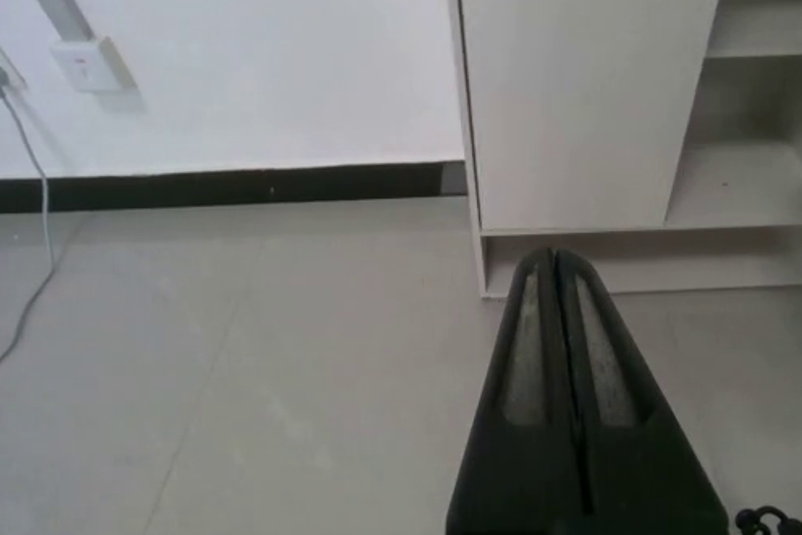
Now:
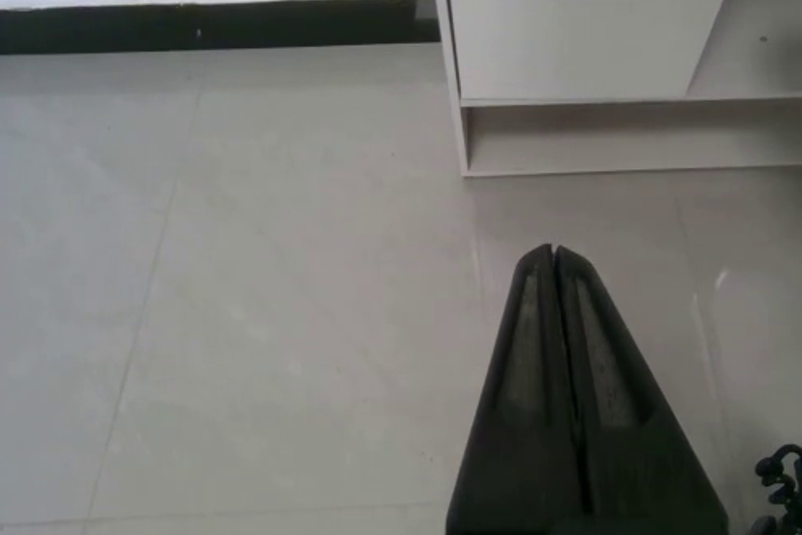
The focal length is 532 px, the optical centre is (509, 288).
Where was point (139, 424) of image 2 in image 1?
[181, 511]
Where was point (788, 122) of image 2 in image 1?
[759, 251]
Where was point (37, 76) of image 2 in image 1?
[139, 225]
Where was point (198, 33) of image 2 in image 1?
[270, 190]
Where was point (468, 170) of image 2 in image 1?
[486, 292]
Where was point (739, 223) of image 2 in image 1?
[725, 334]
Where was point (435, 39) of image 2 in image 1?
[462, 190]
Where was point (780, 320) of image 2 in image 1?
[770, 418]
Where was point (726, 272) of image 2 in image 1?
[717, 375]
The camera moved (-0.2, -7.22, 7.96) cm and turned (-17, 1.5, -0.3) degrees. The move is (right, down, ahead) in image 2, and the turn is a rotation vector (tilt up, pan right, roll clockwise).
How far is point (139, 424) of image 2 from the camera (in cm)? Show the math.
Same point in image 1: (181, 511)
Lens distortion: small
Without the rotation = (181, 511) rotated by (17, -1.5, 0.3) degrees = (186, 342)
Disparity in y = 342 - 424 = -82 px
Pixels from centre = 342 - 288 = 54 px
Depth = (focal length * move down - pixels from centre * move ahead) / disparity = (532 * (-7.22) - 54 * 7.96) / (-82) = (-3841.04 - 429.84) / (-82) = -4270.88 / (-82) = 52.1 cm
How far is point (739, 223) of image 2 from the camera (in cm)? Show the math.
Same point in image 1: (725, 334)
Lens distortion: small
Without the rotation = (725, 334) rotated by (17, -1.5, 0.3) degrees = (713, 176)
Disparity in y = 176 - 223 = -47 px
Pixels from centre = 176 - 288 = -112 px
Depth = (focal length * move down - pixels from centre * move ahead) / disparity = (532 * (-7.22) - (-112) * 7.96) / (-47) = (-3841.04 - (-891.52)) / (-47) = -2949.52 / (-47) = 62.8 cm
